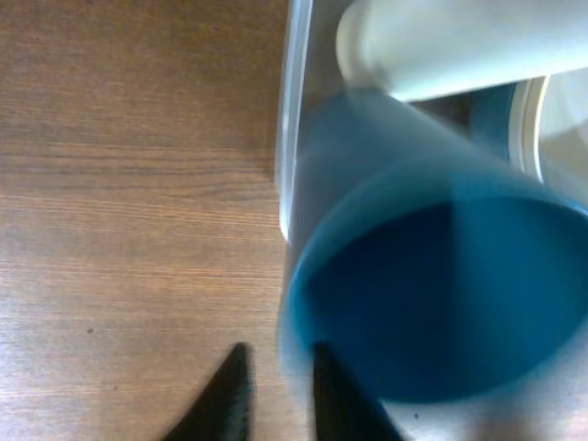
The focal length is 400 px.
Which one is farther, camera-wise: point (486,139) or point (34,75)?
Answer:
Point (486,139)
Depth to point (303,396), please. Measure in millimeters.
Answer:
362 millimeters
Estimate, in the real 3D scene, the distance from point (486,139) to point (326,355). Measure in millimeters.
Answer:
262 millimeters
Next: depth of point (227,71) minus depth of point (326,355). Measure in millimeters.
Answer:
182 millimeters
Length of the straight line joining point (303,396) and point (227,71) (millimeters)?
Answer:
283 millimeters
